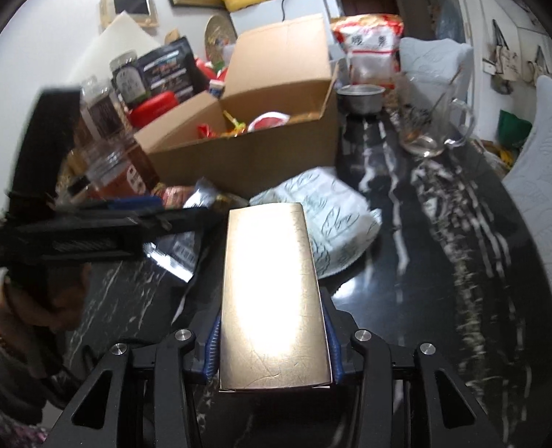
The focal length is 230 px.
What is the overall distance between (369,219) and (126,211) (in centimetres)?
15.7

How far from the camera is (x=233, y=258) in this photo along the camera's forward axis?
112 millimetres

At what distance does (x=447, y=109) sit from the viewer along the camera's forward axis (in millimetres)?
192

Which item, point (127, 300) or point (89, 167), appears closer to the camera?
point (127, 300)

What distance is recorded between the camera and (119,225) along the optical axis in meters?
0.09

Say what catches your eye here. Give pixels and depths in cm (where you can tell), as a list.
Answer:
- metal bowl (362, 98): 34.9 cm
- open cardboard box (249, 155): 21.9 cm
- gold box (271, 297): 9.7 cm
- glass mug (431, 125)

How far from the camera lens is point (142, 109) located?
31.9cm

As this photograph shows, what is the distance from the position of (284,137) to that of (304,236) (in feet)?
0.39

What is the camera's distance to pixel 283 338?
8.3cm

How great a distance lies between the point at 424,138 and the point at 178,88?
19.03 inches

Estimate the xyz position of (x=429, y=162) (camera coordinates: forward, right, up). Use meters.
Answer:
(0.243, 0.207, 0.084)

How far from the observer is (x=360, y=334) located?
74 mm

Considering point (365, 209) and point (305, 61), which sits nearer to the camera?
point (365, 209)

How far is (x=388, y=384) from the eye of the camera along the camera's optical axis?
1.90 inches

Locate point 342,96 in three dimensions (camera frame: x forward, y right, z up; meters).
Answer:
(0.373, 0.129, 0.247)

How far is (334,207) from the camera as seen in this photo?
16.3cm

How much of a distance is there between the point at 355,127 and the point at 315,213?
0.906ft

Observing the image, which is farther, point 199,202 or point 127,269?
point 127,269
